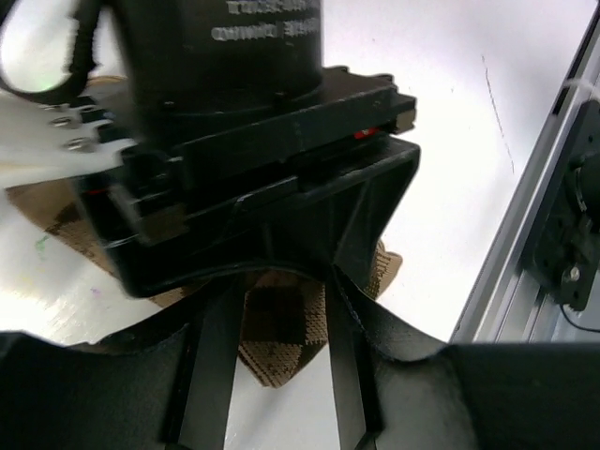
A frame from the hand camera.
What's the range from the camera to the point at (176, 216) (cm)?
7.5 centimeters, roughly.
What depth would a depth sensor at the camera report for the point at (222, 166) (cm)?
Roughly 8.0 centimeters.
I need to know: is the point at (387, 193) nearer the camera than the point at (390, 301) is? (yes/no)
Yes.
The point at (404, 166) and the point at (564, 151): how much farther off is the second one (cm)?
My estimate is 19.0 centimeters.
